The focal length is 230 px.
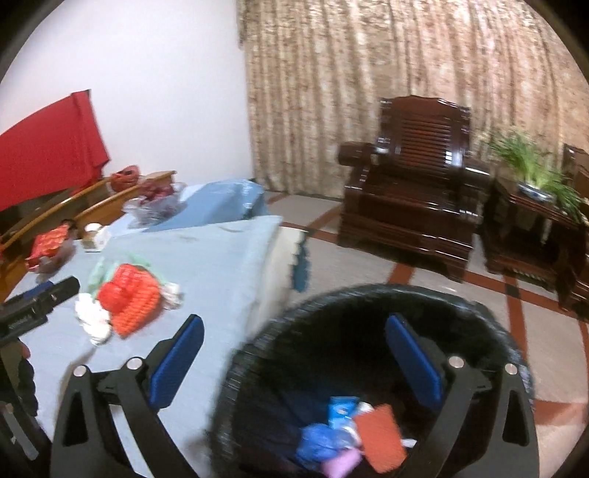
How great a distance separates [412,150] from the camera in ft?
4.60

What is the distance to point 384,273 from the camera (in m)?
1.13

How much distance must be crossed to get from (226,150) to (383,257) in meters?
1.94

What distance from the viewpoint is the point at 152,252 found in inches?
18.98

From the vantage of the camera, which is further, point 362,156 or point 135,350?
point 362,156

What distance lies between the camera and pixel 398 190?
4.060ft

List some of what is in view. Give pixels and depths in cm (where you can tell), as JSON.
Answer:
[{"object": "black-lined trash bin", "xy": [368, 305], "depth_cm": 27.6}, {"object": "side table", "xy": [533, 206]}, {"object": "pink scrap", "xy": [342, 461]}]

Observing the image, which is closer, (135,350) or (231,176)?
(135,350)

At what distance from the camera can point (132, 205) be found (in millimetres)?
673

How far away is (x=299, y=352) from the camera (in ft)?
0.84

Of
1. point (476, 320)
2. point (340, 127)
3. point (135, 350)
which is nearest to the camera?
point (476, 320)

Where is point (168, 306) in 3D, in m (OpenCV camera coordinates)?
(-0.204, 0.107, 0.314)

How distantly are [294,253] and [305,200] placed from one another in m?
1.82

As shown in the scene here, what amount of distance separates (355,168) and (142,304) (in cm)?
125.0

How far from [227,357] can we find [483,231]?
72.52 inches

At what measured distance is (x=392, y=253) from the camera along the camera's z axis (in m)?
1.28

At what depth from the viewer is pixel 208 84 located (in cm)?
182.0

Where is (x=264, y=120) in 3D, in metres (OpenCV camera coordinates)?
(-0.340, -1.337, 2.303)
